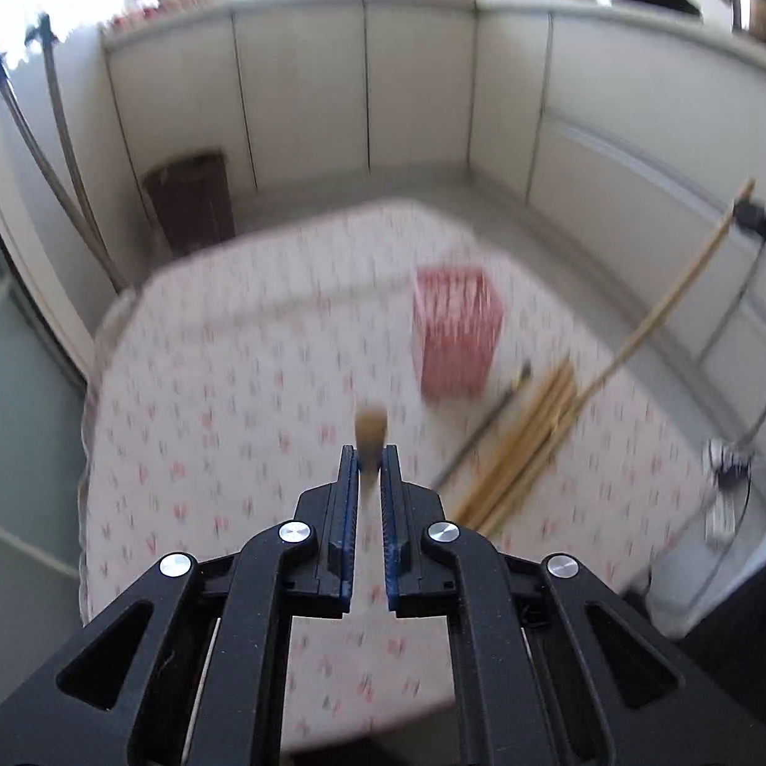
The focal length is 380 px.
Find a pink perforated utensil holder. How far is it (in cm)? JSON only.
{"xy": [456, 301], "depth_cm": 37.1}
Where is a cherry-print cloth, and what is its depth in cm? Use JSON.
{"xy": [232, 377], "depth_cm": 41.1}
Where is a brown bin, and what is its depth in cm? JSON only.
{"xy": [187, 190], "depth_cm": 83.3}
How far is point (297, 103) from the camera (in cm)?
99.1
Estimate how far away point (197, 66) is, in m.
0.787
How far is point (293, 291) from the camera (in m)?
0.501
